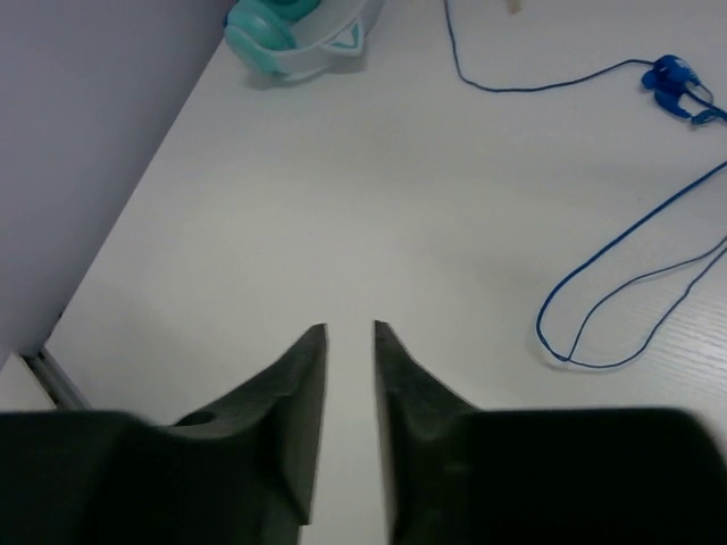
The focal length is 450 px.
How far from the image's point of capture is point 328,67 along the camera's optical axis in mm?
501

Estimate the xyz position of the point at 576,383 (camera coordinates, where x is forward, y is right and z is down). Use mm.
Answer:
(260, 123, 62)

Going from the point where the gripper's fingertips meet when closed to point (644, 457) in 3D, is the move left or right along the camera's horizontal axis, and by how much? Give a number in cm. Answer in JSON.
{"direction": "right", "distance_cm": 2.5}

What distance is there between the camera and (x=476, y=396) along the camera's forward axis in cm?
28.6

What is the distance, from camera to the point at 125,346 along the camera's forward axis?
1.670ft

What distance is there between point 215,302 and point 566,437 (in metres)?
0.455

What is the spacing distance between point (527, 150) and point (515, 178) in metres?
0.024

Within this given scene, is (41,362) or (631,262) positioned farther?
(41,362)

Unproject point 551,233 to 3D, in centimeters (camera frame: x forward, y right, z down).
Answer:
(30.0, 12.4, -2.8)

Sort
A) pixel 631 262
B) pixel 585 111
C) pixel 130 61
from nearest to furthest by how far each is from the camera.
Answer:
pixel 631 262 → pixel 585 111 → pixel 130 61

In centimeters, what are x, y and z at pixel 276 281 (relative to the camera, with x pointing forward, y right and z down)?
(42.0, -8.3, 0.5)

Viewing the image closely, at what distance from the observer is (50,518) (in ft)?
0.103

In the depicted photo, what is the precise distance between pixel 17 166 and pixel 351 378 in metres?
0.561

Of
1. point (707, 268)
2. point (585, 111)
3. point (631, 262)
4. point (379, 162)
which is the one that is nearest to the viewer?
point (707, 268)

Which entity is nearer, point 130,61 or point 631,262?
point 631,262

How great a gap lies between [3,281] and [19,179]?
14.1 centimetres

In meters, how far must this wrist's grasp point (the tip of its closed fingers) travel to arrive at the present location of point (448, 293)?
0.186

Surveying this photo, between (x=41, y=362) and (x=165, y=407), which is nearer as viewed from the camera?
(x=165, y=407)

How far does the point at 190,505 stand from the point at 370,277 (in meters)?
0.314

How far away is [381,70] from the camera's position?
0.453 metres

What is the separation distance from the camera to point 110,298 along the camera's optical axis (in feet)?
1.853

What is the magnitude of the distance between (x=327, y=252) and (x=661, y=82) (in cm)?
27.3

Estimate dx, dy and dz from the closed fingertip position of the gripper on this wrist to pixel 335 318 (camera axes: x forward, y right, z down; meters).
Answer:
(0.218, -0.019, 0.016)

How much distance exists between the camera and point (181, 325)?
47.0cm

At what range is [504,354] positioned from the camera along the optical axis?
287 mm

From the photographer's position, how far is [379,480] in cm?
29.9

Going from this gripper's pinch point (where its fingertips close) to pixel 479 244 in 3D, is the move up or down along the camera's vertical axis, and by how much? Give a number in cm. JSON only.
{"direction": "up", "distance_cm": 4.2}
